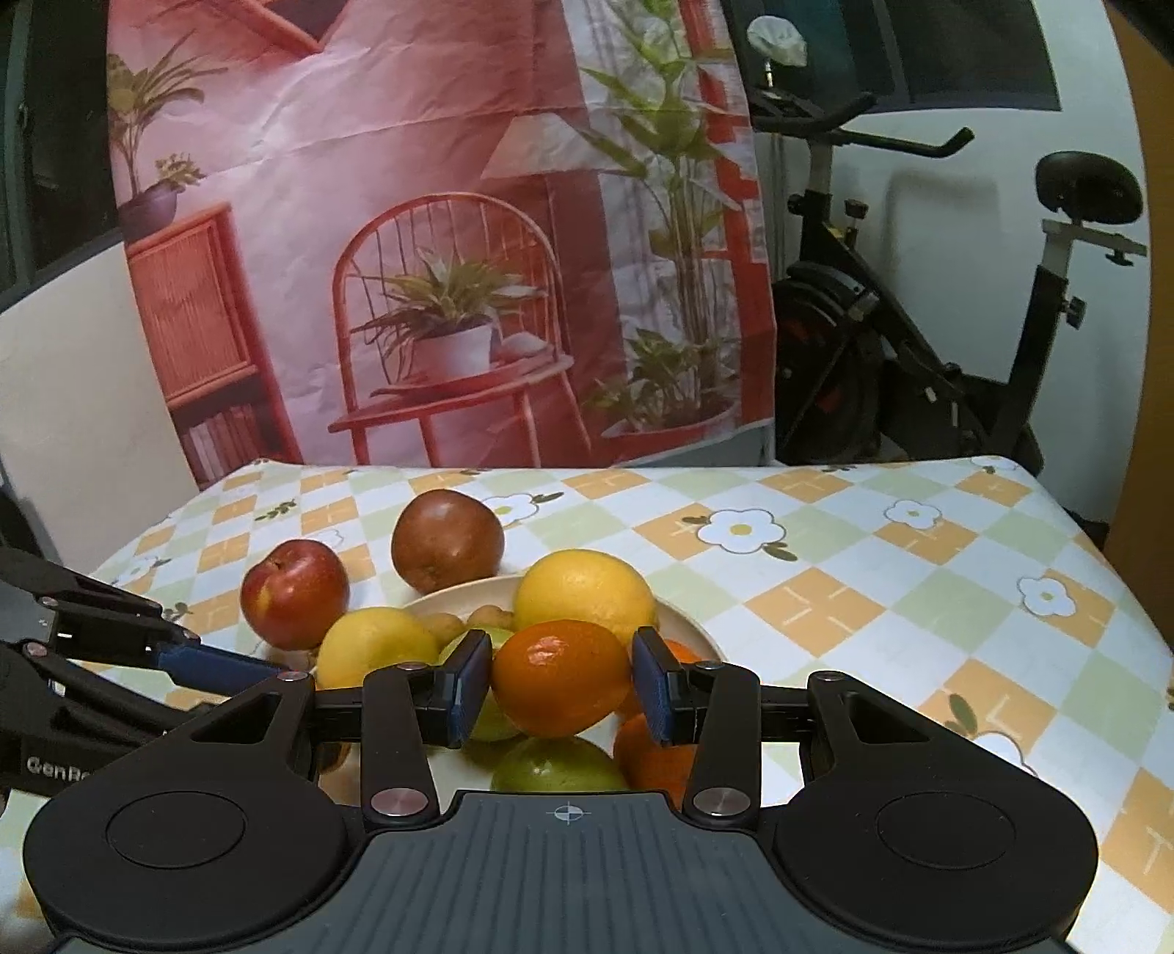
Query: To end up at the orange seen at (560,674), does the beige plate seen at (467,770) have to move farther from the camera or closer to it?
Result: Closer
Query: Is the brownish-red fruit seen at (446,538) at a larger or smaller distance from the camera than the orange seen at (560,674)? Say farther or closer.
Result: Farther
Query: To end up at the orange seen at (560,674), should the red apple be nudged left or right?
Result: Right
Query: To land on the beige plate seen at (467,770), should the red apple move up or down on screen?
Result: Down
